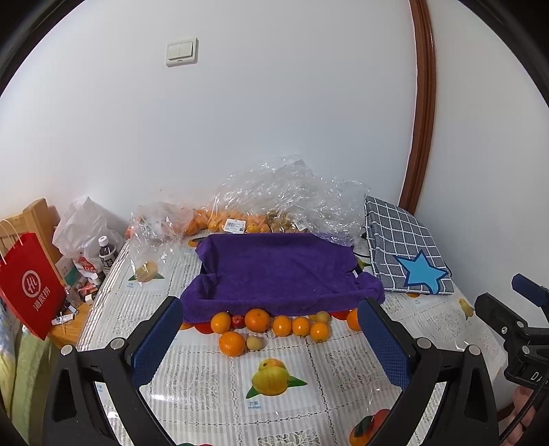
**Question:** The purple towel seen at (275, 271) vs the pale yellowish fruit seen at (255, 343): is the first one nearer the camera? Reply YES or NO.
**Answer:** NO

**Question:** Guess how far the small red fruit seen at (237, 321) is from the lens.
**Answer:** 32.4 centimeters

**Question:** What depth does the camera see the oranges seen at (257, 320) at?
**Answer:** 31.7 centimeters

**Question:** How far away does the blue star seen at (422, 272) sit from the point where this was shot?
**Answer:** 42.2 centimeters

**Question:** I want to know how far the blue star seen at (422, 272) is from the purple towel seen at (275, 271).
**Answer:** 37.1 centimeters

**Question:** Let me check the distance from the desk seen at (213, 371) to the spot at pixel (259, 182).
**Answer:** 48.0 centimeters

